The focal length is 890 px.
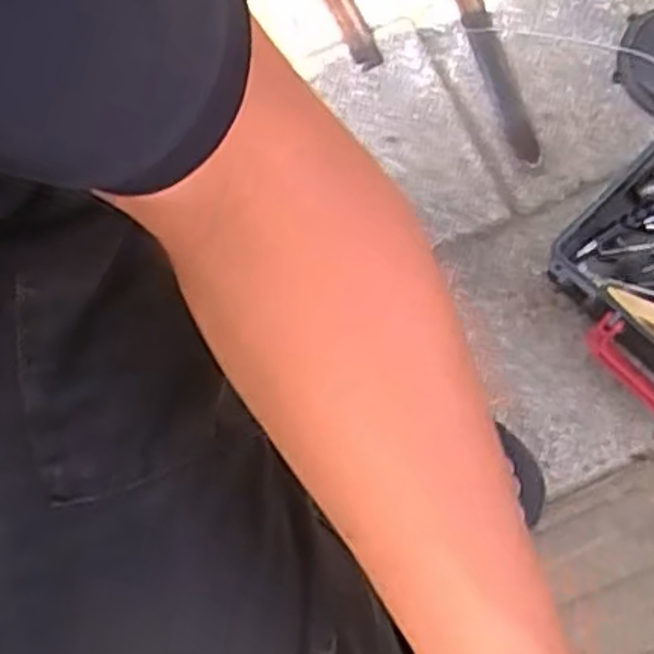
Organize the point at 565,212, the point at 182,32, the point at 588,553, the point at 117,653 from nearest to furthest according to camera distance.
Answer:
the point at 182,32
the point at 117,653
the point at 588,553
the point at 565,212

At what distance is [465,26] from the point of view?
0.899m

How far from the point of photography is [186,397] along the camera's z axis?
390mm

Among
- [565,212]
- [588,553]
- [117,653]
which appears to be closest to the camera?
[117,653]

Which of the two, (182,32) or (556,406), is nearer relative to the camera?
(182,32)

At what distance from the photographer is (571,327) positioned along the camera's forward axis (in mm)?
835

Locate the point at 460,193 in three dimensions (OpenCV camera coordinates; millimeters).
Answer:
(132, -132, 858)

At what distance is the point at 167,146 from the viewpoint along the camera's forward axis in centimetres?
25.6

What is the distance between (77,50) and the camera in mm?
230

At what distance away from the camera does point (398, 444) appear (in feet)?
0.995

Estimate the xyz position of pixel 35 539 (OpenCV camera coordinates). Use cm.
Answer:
(-11.0, 8.0, 36.2)

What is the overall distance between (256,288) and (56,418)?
0.121m

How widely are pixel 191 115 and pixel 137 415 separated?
0.161 metres

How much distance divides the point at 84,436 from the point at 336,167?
15.8 centimetres

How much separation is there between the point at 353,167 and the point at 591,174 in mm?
611

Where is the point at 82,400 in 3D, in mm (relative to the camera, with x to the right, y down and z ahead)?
(-99, 29, 380)

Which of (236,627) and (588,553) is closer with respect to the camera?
(236,627)

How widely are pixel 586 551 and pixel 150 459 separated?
1.706 feet

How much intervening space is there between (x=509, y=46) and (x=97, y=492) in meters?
0.684

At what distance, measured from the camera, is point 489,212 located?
0.856 m

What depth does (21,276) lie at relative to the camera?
0.376 meters

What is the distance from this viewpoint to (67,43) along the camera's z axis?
228 mm
